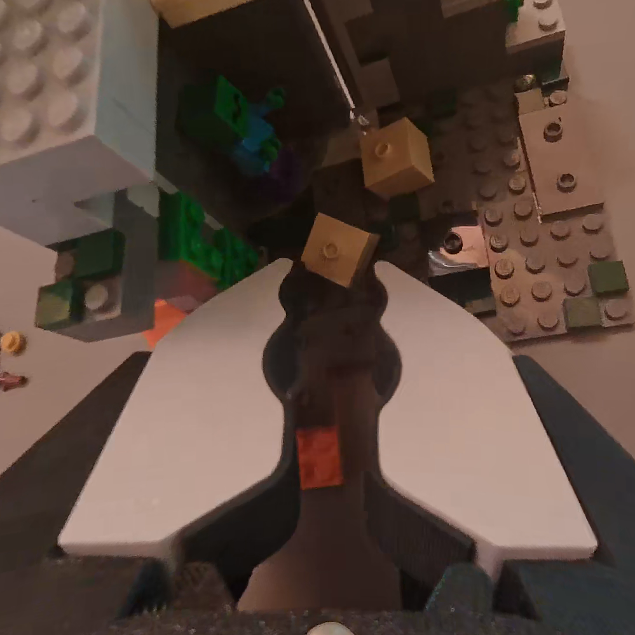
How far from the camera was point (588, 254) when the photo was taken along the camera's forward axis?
0.14m

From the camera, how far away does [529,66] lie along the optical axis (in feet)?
0.48

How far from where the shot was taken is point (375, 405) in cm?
14.5

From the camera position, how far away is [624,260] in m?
0.13

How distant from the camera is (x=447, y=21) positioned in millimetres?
128

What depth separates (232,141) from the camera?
0.418ft

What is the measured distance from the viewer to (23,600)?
0.06 metres

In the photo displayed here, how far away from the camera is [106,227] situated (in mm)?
93

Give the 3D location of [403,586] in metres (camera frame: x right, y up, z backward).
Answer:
(0.022, -0.068, -0.132)

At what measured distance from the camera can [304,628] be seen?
5.2 cm

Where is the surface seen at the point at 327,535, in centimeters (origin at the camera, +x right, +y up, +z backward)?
(0.3, -5.9, -14.2)

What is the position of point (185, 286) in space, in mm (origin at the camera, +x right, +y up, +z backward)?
(-28, 7, -113)
